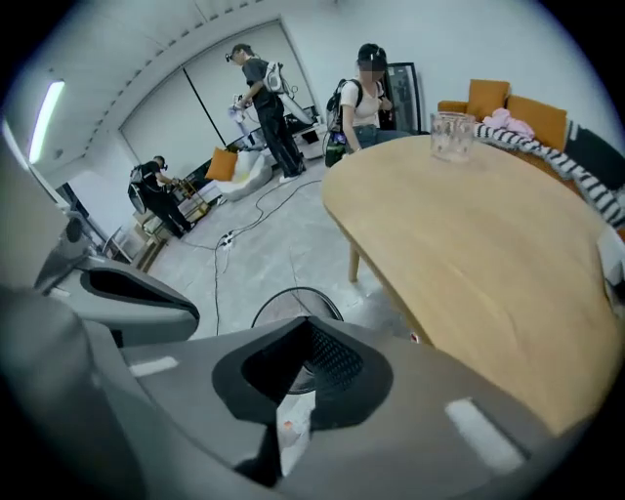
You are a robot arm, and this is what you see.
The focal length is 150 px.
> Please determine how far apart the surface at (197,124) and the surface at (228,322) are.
Roughly 3.151 m
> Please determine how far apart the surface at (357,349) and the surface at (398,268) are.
Roughly 0.082 m
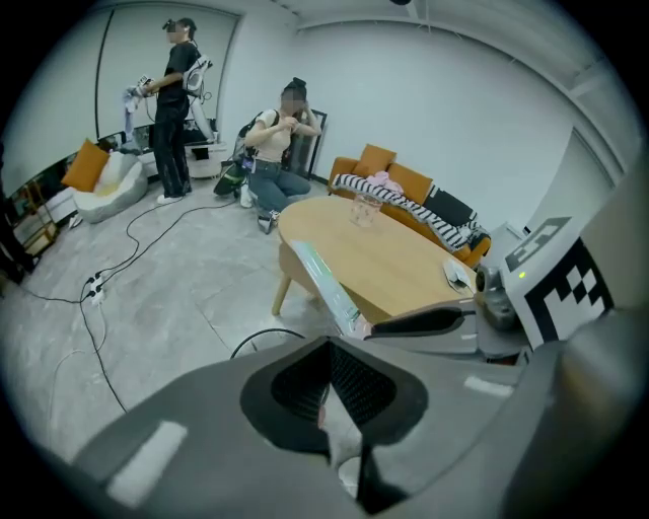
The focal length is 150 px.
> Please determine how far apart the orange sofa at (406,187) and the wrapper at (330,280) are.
Roughly 1.749 m
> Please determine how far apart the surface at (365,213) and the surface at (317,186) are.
Roughly 2.040 m
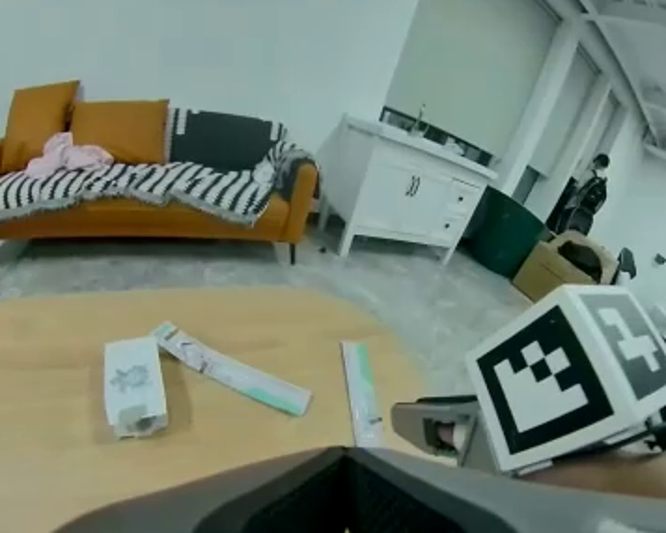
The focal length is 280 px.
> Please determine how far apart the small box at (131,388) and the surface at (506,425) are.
Roughly 0.335 m
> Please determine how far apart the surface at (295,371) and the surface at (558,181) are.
Roughly 3.870 m
